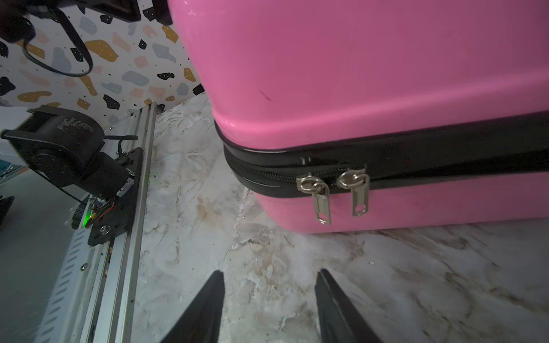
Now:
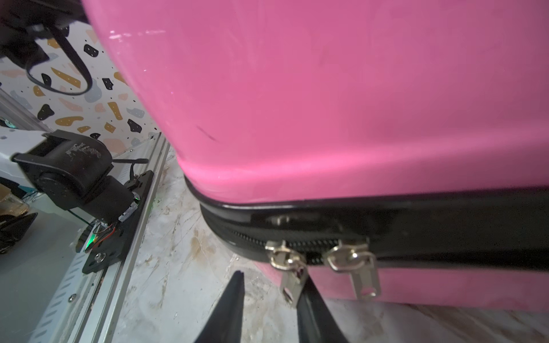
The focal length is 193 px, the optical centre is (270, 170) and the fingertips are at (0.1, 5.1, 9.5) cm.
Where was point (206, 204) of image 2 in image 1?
[244, 154]
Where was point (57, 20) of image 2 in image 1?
[61, 3]
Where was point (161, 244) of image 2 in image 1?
[166, 213]
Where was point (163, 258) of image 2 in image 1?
[171, 224]
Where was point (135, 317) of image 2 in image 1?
[154, 273]
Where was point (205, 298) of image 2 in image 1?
[218, 250]
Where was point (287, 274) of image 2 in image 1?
[313, 195]
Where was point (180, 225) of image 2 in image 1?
[183, 196]
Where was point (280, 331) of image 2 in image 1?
[287, 265]
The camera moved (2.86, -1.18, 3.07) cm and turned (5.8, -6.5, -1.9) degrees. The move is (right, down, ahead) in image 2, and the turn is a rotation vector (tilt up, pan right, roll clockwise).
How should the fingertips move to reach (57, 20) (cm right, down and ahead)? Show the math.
Same point in image 1: (61, 3)
Lens distortion: small
With the camera's turn undone = (61, 3) rotated by (-5.8, 6.5, 1.9) degrees = (120, 43)
Shift in x = 120 - 57 = 63 px
Pixels from centre = 120 - 270 = -150 px
Depth = (focal length * move right - pixels from centre * move ahead) / shift = (193 * 2.86 - (-150) * 3.07) / 63 = (551.98 - (-460.5)) / 63 = 1012.48 / 63 = 16.1 cm
Right of the camera ≈ -17.9 cm
Down from the camera ≈ -11.8 cm
From the fingertips = (right, down, depth) - fingertips = (-17.9, -11.8, 16.1) - (0.1, 5.1, 9.5) = (-18.0, -16.9, 6.6) cm
Between the fingers? no
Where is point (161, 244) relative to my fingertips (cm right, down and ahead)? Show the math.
Same point in image 1: (166, 213)
Lens distortion: small
With the camera's turn undone = (166, 213) rotated by (-5.8, 6.5, 1.9) degrees = (189, 228)
Shift in x = 189 - 161 = 28 px
Pixels from centre = 189 - 270 = -81 px
Depth = (focal length * move right - pixels from centre * move ahead) / shift = (193 * 2.86 - (-81) * 3.07) / 28 = (551.98 - (-248.67)) / 28 = 800.65 / 28 = 28.6 cm
Right of the camera ≈ -16.3 cm
Down from the camera ≈ 10.2 cm
From the fingertips = (right, down, depth) - fingertips = (-16.3, 10.2, 28.6) - (0.1, 5.1, 9.5) = (-16.4, 5.1, 19.1) cm
Between the fingers? no
